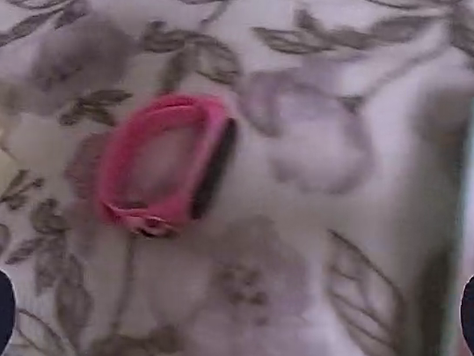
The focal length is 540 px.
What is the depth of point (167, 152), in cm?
23.6
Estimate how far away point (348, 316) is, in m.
0.183
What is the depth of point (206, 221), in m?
0.215
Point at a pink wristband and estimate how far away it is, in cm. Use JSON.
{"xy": [167, 216], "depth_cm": 20.4}
